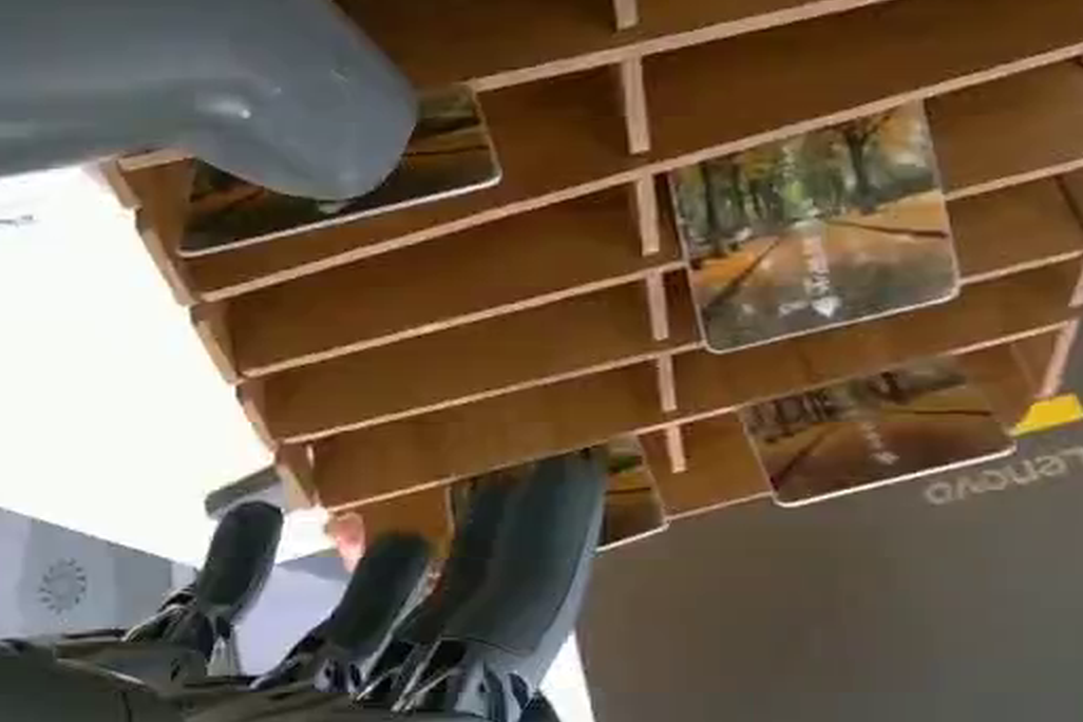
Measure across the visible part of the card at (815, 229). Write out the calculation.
Physical size ~ 5.3 cm
Opposite edges: (687, 260), (941, 199)
Apparent size = sqrt((941 - 687)**2 + (260 - 199)**2) = 261 px
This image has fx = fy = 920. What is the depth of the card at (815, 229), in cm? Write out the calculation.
Distance = focal length * physical size / apparent size = 920 * 5.3 / 261 = 18.7 cm
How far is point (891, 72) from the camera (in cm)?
18.0
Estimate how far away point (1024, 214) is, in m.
0.213
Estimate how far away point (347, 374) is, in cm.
23.6
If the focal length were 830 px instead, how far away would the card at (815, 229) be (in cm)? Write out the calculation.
Distance = focal length * physical size / apparent size = 830 * 5.3 / 261 = 16.9 cm
